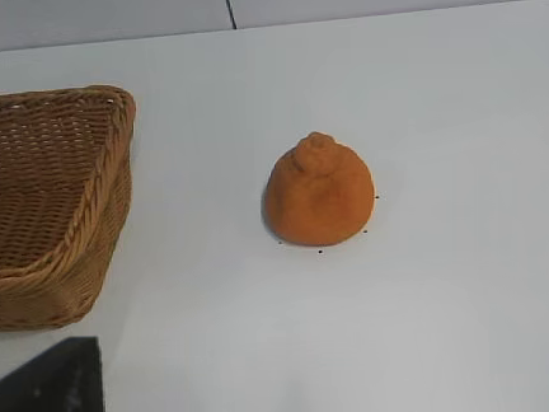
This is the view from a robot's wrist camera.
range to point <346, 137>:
560 mm
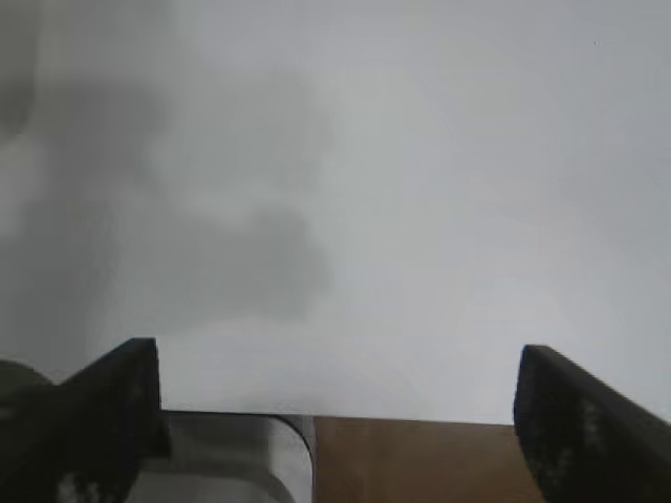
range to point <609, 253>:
295 mm
